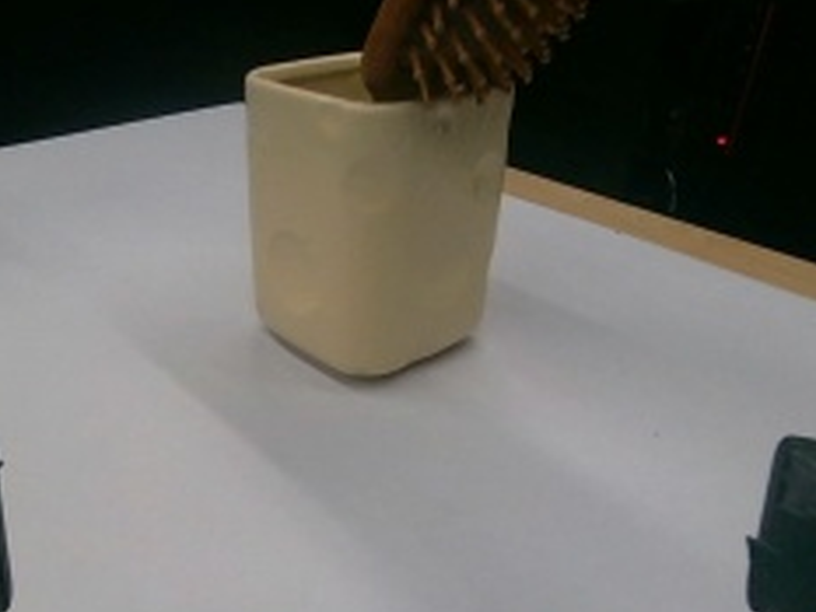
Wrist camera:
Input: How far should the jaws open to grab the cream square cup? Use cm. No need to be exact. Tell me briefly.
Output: Looks like 10 centimeters.
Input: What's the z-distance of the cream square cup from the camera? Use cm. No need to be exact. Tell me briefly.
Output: It's roughly 26 centimeters from the lens.
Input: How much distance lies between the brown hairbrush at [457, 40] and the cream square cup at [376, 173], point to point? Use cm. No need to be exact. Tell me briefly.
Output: Roughly 5 centimeters in a straight line.
